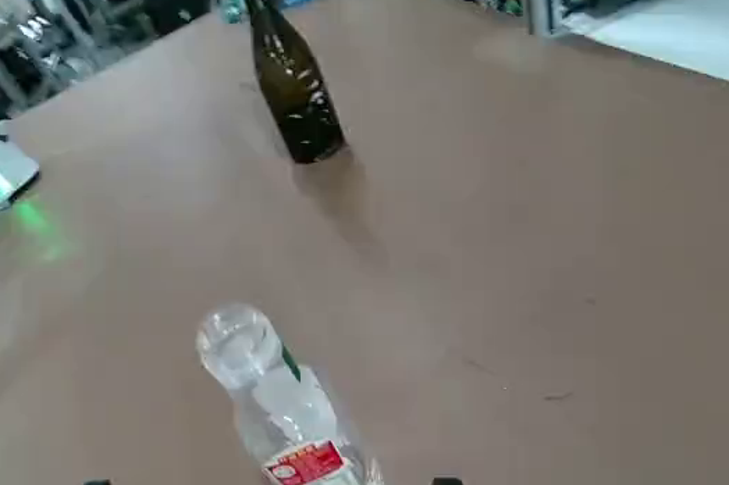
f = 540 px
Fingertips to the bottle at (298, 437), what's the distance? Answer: About 15.3 cm.
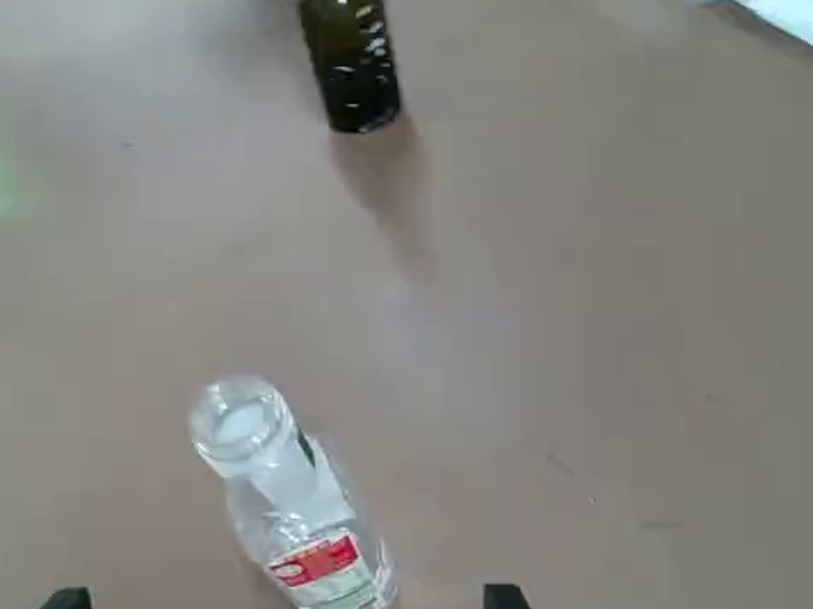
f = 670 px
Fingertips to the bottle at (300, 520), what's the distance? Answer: About 13.9 cm.
